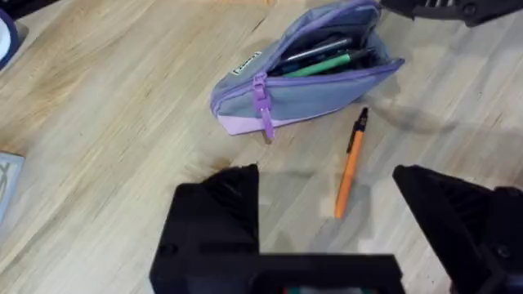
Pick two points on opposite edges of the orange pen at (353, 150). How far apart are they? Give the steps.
Actual size: about 14.8 cm
Opposite edges: (338, 218), (363, 108)
Size in the image = sqrt((363 - 338)^2 + (218 - 108)^2) = 113 px
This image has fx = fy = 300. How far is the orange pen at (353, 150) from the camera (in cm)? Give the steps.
Depth = focal length * actual size / size in the image = 300 * 14.8 / 113 = 39.3 cm
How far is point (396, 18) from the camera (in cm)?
41.9
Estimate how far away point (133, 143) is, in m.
0.386
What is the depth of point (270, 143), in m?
0.387
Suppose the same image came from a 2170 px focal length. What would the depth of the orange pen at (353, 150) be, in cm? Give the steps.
Depth = focal length * actual size / size in the image = 2170 * 14.8 / 113 = 284.2 cm
